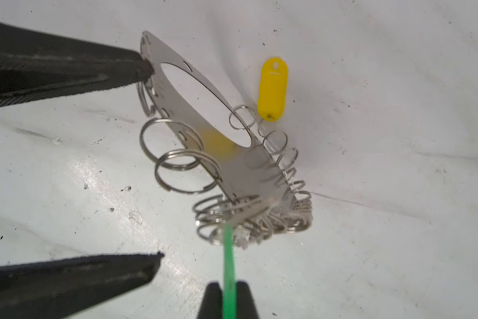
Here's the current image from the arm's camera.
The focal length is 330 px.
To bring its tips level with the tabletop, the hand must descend 185 mm.
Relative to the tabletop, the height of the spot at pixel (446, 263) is 0 mm.
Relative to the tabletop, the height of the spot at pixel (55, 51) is 195 mm.
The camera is 277 mm above the tabletop.
